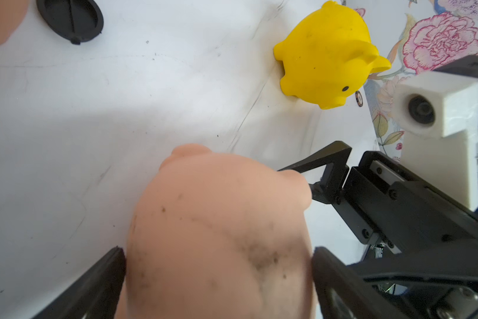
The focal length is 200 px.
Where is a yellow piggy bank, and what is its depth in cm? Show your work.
Position in the image: (328, 55)
Opposite edges: (298, 24), (352, 93)
Span in the image = √((352 − 298)² + (93 − 24)²) = 88 px
Physical span ≈ 10.5 cm
Distance from the camera = focal length × physical span / span in the image = 200 × 10.5 / 88 = 23.9 cm
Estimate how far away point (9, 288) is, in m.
0.099
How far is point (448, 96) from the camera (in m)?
0.102
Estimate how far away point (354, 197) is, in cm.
19.9
